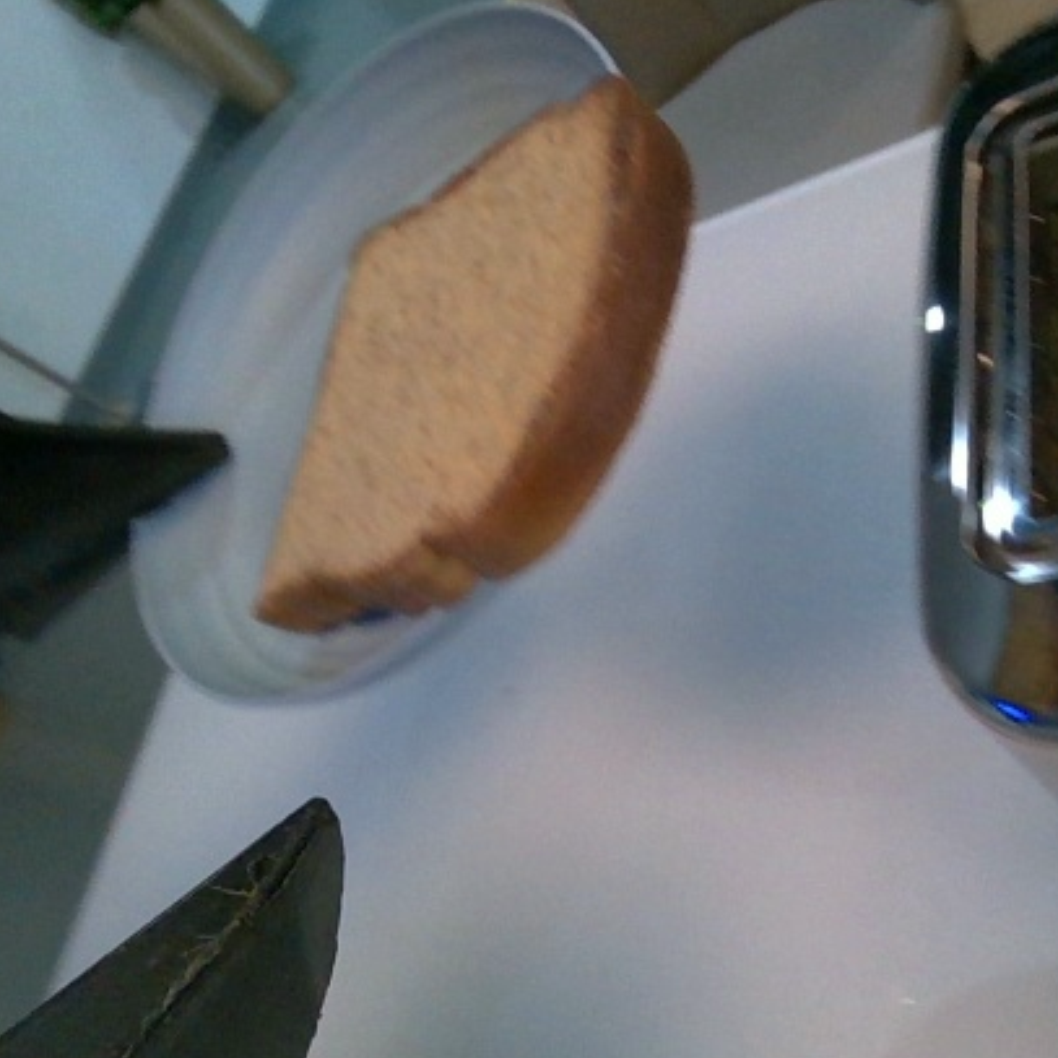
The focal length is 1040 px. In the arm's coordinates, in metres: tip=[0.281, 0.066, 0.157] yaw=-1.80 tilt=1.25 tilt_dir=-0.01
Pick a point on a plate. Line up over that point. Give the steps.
Plate: at (295, 237)
Going straight down, the gripper lands: right of the image
Error right in the image ~ -0.160 m
Error up in the image ~ 0.247 m
Image right, in the arm's axes = (cos(yaw), sin(yaw)) = (cos(-1.80), sin(-1.80)) = (-0.227, -0.974)
Image up, in the arm's axes = (-sin(yaw), cos(yaw)) = (0.974, -0.227)
Move = error right * image right + error up * image up = -0.160 * (-0.227, -0.974) + 0.247 * (0.974, -0.227) = (0.277, 0.100) m
Target = tip + move = (0.281, 0.066) + (0.277, 0.100) = (0.558, 0.166) m
Distance to move = sqrt(0.277**2 + 0.100**2) = 0.294 m
Lined up already (within 0.02 m)? 0.294 >= 0.02, so no
